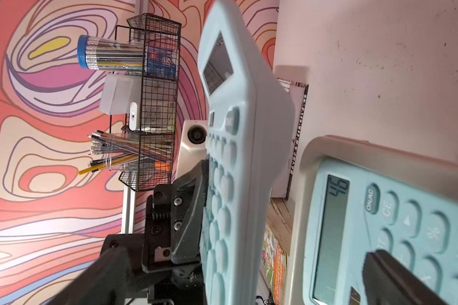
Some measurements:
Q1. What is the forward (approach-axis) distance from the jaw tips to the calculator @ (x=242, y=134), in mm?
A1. About 29 mm.

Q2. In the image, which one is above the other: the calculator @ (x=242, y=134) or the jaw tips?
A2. The calculator @ (x=242, y=134).

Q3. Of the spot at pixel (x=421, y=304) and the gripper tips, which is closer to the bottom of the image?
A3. The spot at pixel (x=421, y=304).

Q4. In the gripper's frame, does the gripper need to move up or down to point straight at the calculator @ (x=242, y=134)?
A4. Up.

